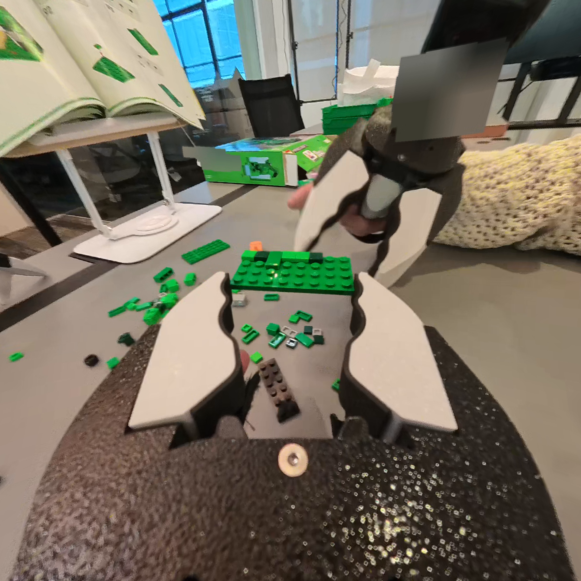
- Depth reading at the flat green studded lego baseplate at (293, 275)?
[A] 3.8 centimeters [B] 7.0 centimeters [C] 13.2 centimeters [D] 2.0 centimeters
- [C]
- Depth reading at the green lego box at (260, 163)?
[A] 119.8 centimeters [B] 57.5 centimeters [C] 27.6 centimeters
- [B]
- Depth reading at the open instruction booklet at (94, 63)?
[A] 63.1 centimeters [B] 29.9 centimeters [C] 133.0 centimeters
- [B]
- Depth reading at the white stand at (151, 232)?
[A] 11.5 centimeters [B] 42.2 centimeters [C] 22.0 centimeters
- [B]
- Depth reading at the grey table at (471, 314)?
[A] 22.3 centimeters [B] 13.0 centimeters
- [A]
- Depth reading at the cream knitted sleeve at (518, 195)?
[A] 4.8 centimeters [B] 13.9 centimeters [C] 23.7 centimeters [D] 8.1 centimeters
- [C]
